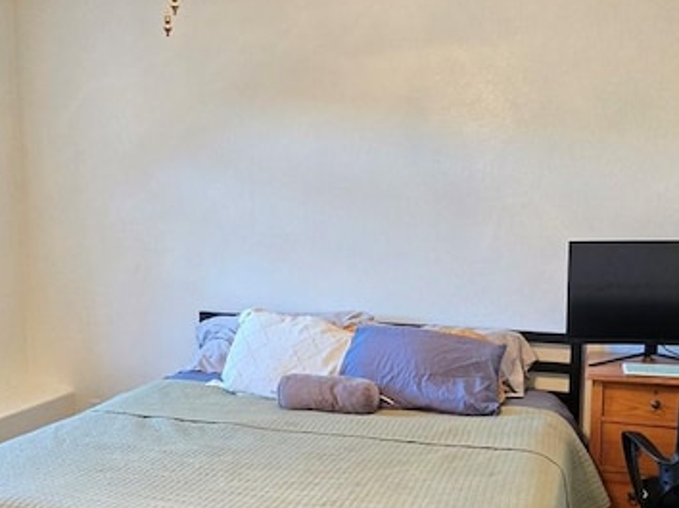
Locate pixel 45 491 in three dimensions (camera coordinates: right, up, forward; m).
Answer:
(-0.81, -0.66, 2.09)

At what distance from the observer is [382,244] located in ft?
11.7

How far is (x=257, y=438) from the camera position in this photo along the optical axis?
257 centimetres

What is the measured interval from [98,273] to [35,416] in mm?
799

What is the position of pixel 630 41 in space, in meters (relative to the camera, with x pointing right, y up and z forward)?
(1.17, 0.85, 3.23)

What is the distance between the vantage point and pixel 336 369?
10.2ft

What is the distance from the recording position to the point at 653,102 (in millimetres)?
3214

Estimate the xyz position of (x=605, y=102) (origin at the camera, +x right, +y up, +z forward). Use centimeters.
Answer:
(108, 61, 326)

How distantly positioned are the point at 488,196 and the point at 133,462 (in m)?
1.89

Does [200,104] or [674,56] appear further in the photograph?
[200,104]

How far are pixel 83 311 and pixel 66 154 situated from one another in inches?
32.7

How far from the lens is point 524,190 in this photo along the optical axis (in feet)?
11.0

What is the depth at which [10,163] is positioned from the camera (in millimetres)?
4069

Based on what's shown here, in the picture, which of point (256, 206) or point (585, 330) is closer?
point (585, 330)

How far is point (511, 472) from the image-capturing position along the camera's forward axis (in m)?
2.23

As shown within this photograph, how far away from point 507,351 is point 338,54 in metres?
1.52

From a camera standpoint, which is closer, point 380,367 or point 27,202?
point 380,367

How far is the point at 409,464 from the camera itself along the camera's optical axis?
2315 millimetres

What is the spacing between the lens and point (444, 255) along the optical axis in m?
3.49

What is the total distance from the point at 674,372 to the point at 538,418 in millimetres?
550

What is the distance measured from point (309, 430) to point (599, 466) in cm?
111
